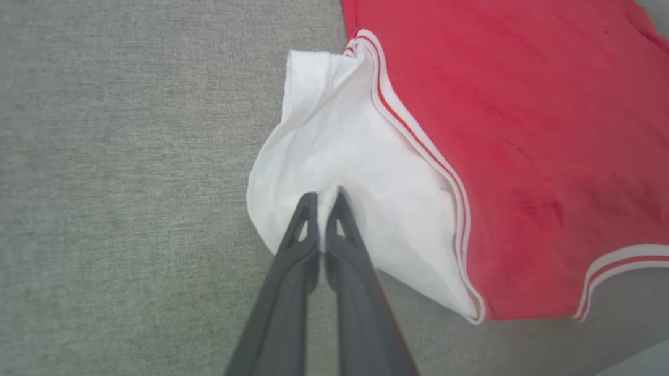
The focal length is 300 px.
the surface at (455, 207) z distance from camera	0.16 meters
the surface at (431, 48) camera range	0.20 meters
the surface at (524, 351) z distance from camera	0.17 meters
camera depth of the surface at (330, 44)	0.18 meters
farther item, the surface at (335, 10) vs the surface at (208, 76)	The surface at (335, 10)
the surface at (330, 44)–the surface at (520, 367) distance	0.21 meters
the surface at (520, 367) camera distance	0.16 meters
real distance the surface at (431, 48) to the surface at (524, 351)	0.19 meters
